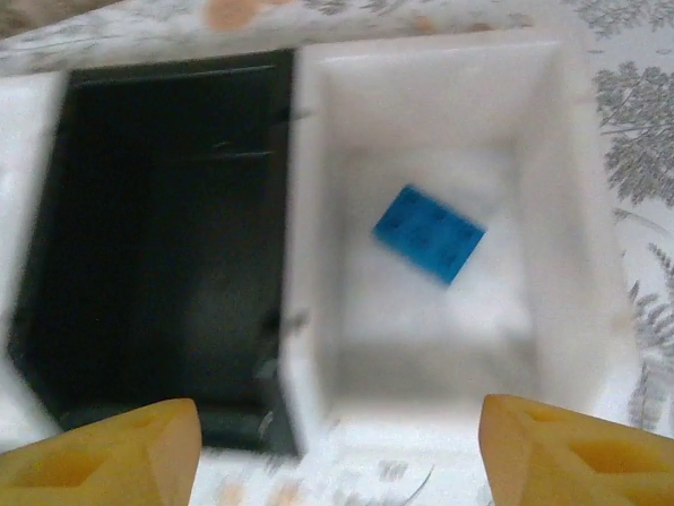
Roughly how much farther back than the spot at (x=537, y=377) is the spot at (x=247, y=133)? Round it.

4 centimeters.

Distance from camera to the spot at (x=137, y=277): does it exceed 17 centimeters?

Yes.

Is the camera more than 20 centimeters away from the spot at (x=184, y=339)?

Yes.

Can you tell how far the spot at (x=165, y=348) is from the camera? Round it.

25 centimeters.

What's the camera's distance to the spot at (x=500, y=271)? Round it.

23 centimeters.

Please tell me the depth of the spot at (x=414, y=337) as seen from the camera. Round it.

23 centimeters.

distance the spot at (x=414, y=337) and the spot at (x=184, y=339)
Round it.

13 centimeters.

